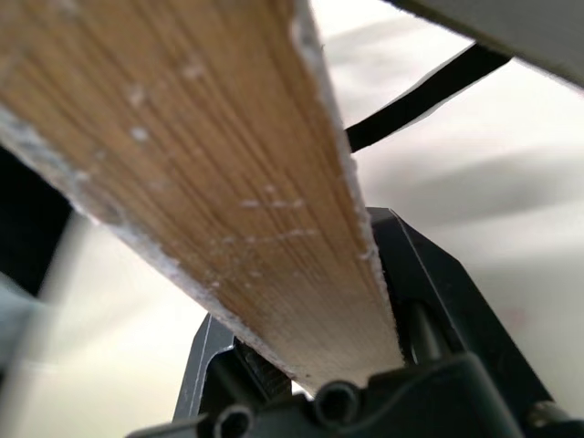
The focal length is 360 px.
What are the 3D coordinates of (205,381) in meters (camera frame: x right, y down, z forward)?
(-0.015, 0.030, 0.066)

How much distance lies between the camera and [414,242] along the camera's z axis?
0.07 metres

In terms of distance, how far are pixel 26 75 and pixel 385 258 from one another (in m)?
0.06

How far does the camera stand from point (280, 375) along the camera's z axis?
0.08 meters

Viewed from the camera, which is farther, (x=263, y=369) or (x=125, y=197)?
(x=263, y=369)

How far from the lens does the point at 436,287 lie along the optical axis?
6.3 centimetres

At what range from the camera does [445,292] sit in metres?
0.06

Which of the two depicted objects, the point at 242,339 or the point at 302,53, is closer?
the point at 302,53

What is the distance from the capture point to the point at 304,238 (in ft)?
0.20

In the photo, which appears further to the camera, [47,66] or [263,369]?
[263,369]

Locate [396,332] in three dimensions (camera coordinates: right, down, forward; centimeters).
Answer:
(2.0, 2.1, 6.5)

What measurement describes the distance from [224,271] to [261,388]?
0.03m

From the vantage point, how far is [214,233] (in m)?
0.06

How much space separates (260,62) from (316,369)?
2.34 inches

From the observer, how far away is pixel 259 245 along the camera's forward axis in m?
0.06

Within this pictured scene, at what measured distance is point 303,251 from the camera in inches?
2.43

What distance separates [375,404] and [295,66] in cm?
5.0

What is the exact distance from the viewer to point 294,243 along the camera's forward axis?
6.1cm

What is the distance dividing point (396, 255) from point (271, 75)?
1.66 inches

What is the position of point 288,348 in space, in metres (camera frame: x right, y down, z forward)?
(0.000, 0.024, 0.067)
